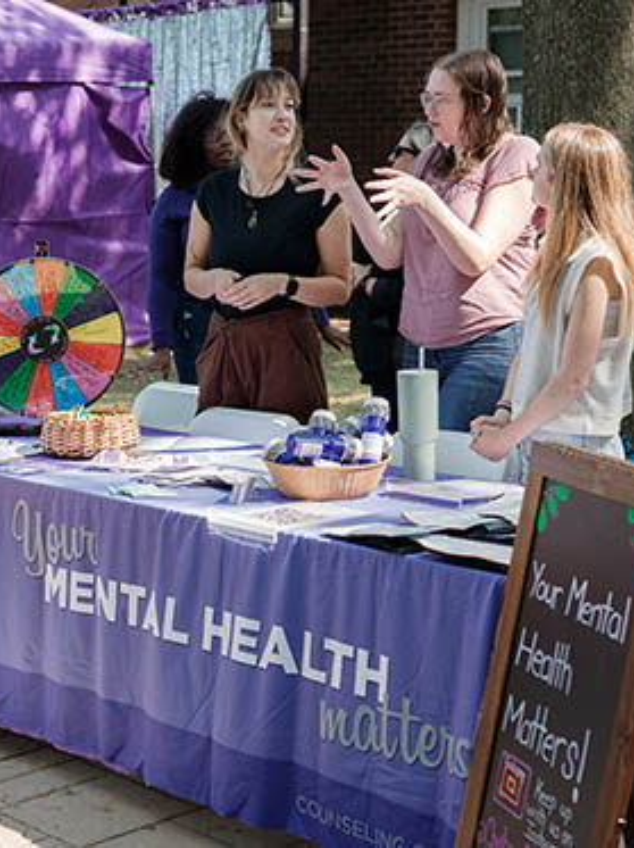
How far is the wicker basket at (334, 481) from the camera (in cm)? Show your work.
Opposite edges: (267, 470), (386, 469)
Physical size ≈ 28.5 cm
Apparent size = √((386 - 267)² + (470 - 469)²) = 119 px
Focal length ≈ 1470 px
Depth = focal length × physical size / apparent size = 1470 × 28.5 / 119 = 352.1 cm
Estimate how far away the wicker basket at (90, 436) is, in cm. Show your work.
Opposite edges: (40, 437), (140, 430)
Physical size ≈ 28.3 cm
Apparent size = √((140 - 40)² + (437 - 430)²) = 100 px
Depth = focal length × physical size / apparent size = 1470 × 28.3 / 100 = 416.0 cm
